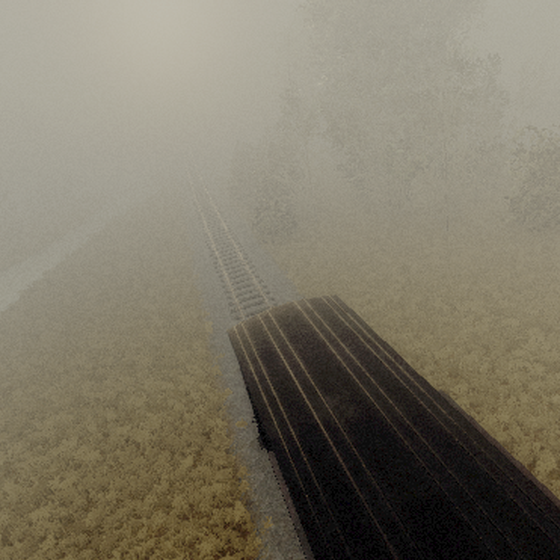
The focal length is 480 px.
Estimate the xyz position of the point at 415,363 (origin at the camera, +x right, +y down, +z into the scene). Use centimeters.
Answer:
(538, 334, 1912)

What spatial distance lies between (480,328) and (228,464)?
11.7 m

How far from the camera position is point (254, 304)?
26.7 m

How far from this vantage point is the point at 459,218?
32.4 m

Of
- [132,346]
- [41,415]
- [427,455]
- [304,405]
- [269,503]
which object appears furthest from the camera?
[132,346]

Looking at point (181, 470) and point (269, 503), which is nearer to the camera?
point (269, 503)

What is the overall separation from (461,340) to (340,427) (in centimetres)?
1295

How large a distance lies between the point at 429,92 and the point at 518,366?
18.1 metres

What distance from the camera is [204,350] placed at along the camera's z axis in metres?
23.5

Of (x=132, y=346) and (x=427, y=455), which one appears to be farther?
(x=132, y=346)

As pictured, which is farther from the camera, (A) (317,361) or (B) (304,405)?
(A) (317,361)

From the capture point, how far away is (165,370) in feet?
75.0

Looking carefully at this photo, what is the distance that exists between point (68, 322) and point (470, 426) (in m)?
29.2

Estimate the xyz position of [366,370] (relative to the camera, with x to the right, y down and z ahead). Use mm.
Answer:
(1857, 1983, 10392)

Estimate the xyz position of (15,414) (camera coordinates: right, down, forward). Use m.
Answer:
(-12.83, 6.56, 22.80)

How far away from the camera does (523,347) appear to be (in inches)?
745

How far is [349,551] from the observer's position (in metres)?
6.67

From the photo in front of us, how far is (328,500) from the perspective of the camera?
7582mm

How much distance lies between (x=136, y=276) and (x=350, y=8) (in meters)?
23.2

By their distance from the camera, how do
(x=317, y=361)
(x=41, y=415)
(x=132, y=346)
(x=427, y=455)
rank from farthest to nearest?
(x=132, y=346)
(x=41, y=415)
(x=317, y=361)
(x=427, y=455)

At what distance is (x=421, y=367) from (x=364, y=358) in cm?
948
